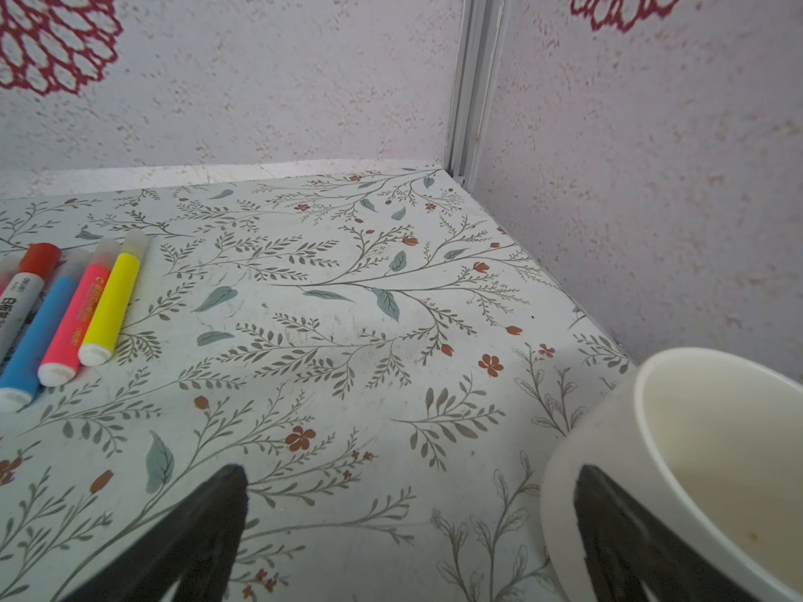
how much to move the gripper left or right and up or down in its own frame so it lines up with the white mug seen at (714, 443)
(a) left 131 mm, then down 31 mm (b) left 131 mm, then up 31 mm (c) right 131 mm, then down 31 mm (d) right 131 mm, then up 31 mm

(c) right 131 mm, then down 31 mm

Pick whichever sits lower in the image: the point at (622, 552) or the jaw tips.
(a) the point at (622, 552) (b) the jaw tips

(a) the point at (622, 552)

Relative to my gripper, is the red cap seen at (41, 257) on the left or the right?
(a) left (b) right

(a) left

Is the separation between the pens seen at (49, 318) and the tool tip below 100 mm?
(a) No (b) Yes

(a) No

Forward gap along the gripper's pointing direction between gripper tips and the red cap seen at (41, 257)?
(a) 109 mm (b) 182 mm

(b) 182 mm

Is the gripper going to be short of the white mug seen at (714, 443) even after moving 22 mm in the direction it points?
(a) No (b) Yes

(b) Yes

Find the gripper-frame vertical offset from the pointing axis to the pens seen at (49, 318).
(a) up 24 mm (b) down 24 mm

(b) down 24 mm

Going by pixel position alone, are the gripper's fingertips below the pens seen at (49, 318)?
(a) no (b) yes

(b) yes

